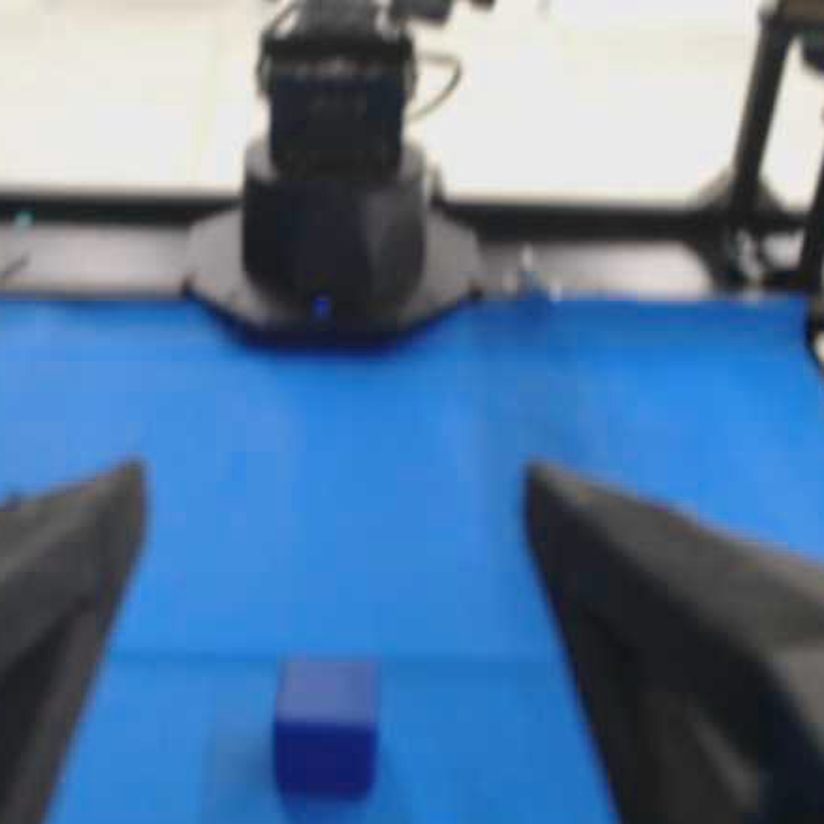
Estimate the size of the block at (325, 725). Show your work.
Actual size ≈ 5.2 cm
Edge pixels: (322, 797), (329, 661)
Apparent size = √((329 - 322)² + (797 - 661)²) = 136 px
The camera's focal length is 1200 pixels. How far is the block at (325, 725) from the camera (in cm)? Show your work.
Distance = focal length · actual size / apparent size = 1200 · 5.2 / 136 = 45.9 cm
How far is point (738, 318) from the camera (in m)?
0.754
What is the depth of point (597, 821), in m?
0.459
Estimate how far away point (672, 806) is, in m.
0.124
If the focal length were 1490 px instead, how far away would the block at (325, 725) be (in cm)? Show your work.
Distance = focal length · actual size / apparent size = 1490 · 5.2 / 136 = 57.0 cm
